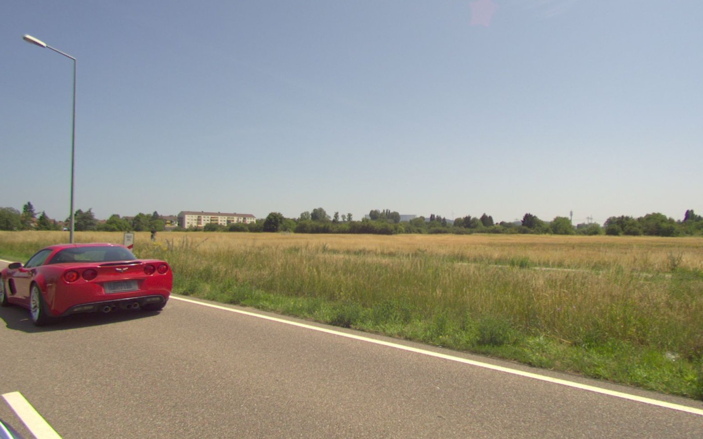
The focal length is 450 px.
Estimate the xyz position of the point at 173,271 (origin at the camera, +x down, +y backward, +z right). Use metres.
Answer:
(0.73, -6.54, -2.52)

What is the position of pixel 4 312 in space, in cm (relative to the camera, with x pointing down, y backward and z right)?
(160, -825, -611)

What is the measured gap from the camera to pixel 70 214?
61.5 ft

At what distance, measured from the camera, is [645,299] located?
6.86m

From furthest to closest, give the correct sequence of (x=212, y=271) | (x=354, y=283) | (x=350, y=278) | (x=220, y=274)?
1. (x=220, y=274)
2. (x=212, y=271)
3. (x=350, y=278)
4. (x=354, y=283)

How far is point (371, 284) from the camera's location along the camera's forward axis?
27.7ft

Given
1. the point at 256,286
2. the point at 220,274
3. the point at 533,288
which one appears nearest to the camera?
the point at 533,288

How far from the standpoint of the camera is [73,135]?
18.9 meters

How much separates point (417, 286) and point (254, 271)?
13.4 ft

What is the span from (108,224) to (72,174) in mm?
6458

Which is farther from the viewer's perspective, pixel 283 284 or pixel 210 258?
pixel 210 258

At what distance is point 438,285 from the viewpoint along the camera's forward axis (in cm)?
885

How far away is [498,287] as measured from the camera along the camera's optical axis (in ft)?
28.9

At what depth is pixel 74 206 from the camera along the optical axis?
62.0ft

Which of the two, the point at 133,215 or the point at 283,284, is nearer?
the point at 283,284

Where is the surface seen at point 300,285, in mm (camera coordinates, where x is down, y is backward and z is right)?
(1370, -9620, -1068)

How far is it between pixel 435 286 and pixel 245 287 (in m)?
4.57

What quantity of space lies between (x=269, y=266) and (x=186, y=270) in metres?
5.01

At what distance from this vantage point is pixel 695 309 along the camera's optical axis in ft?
21.0

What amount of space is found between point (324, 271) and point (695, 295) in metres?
7.23

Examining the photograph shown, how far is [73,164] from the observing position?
1889cm

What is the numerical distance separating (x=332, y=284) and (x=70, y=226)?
14.6m
